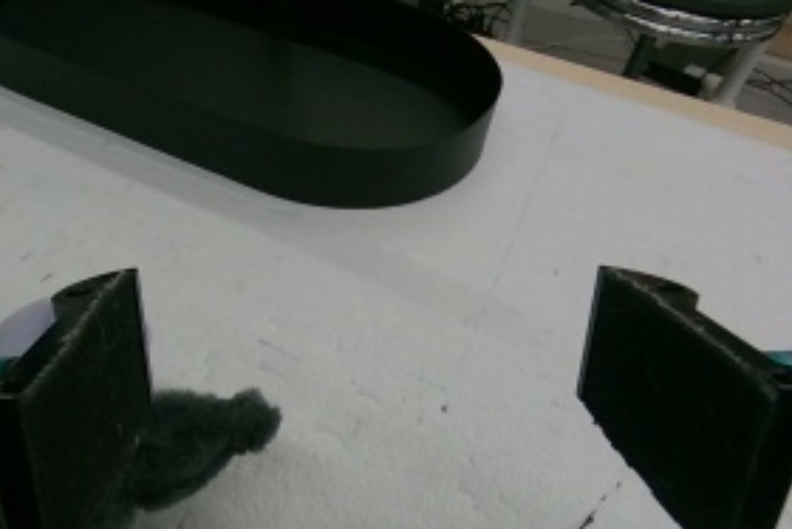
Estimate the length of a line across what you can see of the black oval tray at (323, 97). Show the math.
Real size ≈ 21.6 cm
Edge pixels: (46, 103), (493, 103)
Size in the image = 493 - 46 = 447 px
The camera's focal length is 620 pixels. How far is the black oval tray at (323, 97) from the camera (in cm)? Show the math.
Distance from the camera = focal length * real size / size in the image = 620 * 21.6 / 447 = 30.0 cm
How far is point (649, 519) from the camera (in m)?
0.18
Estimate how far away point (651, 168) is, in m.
0.30
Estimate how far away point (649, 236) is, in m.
0.27
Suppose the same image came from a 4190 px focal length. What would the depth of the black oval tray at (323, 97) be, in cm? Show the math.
Distance from the camera = focal length * real size / size in the image = 4190 * 21.6 / 447 = 202.5 cm
